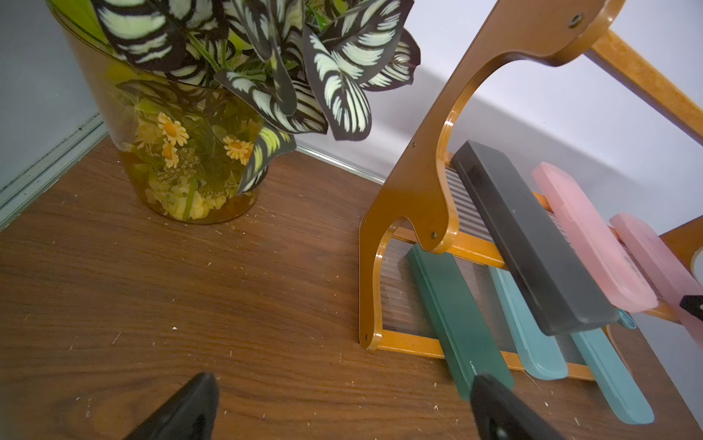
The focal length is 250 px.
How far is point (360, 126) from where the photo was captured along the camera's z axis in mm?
130

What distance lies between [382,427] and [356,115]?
0.282 meters

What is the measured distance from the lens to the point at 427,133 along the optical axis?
0.259 metres

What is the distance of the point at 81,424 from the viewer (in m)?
0.183

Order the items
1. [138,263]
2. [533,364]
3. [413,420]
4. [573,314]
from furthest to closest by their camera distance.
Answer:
[533,364] > [413,420] > [138,263] > [573,314]

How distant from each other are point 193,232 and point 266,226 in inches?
3.31

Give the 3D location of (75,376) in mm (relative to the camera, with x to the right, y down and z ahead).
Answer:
(-219, 102, 194)

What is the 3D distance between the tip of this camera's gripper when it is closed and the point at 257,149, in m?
0.113

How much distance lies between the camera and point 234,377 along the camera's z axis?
23.5 centimetres

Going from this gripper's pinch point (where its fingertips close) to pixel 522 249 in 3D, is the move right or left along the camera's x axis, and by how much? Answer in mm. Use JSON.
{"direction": "right", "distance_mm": 146}

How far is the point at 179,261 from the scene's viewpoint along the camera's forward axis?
10.66 inches

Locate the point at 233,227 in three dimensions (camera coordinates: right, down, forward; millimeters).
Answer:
(-152, -12, 317)

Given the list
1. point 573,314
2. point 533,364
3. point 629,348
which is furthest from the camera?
point 629,348

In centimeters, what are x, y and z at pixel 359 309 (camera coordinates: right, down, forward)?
(1.0, 8.6, 31.8)

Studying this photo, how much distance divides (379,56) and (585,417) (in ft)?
1.824

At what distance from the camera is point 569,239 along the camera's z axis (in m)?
0.306

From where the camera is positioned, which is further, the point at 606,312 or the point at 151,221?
the point at 151,221

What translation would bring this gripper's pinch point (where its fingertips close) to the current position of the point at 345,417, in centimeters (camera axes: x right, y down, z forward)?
(-0.6, 12.1, 15.8)

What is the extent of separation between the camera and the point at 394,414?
0.896ft

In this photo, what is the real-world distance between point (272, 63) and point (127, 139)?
205 mm

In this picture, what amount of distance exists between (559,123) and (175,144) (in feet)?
1.885

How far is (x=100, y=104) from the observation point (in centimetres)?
20.4

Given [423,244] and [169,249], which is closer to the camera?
[423,244]

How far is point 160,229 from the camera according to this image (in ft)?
0.921

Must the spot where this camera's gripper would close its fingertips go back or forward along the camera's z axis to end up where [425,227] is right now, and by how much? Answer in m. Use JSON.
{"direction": "forward", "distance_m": 0.129}

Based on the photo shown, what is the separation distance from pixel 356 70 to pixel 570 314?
218 mm

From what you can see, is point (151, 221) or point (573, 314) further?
point (151, 221)
